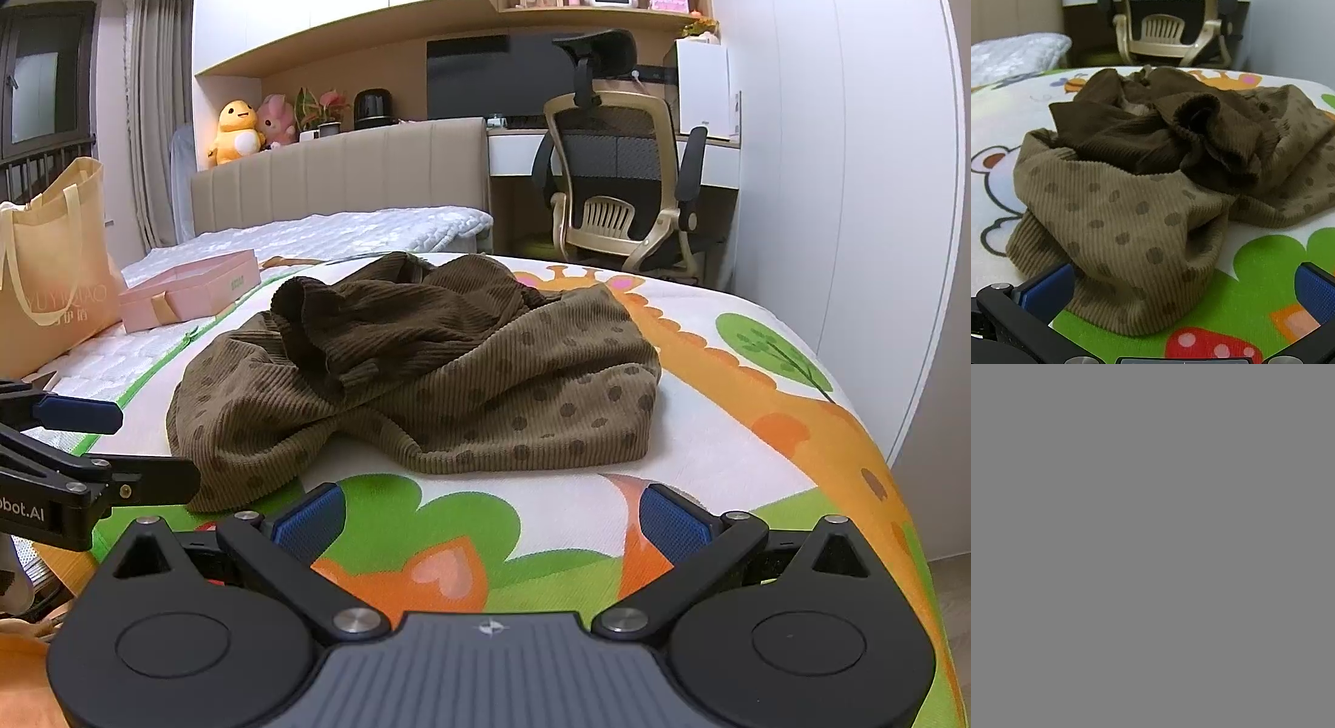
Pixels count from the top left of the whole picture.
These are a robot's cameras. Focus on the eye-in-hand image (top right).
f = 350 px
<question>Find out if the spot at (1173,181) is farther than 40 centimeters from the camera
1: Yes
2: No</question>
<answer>2</answer>
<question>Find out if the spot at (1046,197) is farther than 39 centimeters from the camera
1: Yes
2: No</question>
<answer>2</answer>
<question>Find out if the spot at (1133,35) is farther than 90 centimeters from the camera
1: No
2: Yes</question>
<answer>2</answer>
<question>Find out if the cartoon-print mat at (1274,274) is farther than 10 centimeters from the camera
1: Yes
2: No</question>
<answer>1</answer>
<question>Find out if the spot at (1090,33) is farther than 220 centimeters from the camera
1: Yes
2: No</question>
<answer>2</answer>
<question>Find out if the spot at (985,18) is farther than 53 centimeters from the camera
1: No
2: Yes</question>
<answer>2</answer>
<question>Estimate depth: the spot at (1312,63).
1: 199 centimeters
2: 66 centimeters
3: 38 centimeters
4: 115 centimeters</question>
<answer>4</answer>
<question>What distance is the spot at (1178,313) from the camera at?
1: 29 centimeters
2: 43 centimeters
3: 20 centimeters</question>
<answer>3</answer>
